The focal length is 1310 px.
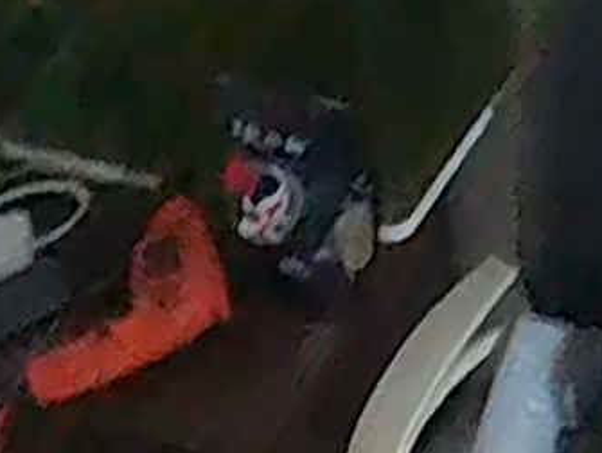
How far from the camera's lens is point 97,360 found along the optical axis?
1.171 m

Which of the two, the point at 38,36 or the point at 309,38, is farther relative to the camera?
the point at 38,36

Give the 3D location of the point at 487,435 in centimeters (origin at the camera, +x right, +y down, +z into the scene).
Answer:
(18.4, 20.6, 130.3)

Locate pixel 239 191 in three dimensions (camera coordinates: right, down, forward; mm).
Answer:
(-54, -31, 1165)

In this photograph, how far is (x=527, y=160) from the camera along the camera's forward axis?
1356mm

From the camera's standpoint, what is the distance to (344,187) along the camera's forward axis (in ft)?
3.756

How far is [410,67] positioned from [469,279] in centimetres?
24.5

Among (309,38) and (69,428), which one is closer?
(309,38)

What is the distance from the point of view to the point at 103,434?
1391mm

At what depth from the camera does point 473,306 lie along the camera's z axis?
1.358 meters

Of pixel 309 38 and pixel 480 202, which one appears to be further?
pixel 480 202

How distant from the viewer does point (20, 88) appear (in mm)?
1442

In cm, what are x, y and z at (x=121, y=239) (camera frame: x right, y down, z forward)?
(-17.8, 1.3, 132.9)

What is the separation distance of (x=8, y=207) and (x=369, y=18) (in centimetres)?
42.1

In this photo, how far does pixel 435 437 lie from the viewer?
1.301 m

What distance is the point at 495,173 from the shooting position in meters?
1.382

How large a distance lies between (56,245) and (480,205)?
0.447 metres

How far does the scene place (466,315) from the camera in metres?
1.349

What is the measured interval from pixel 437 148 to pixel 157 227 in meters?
0.326

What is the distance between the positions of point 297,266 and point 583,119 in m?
0.344

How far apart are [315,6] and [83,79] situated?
33.0 centimetres
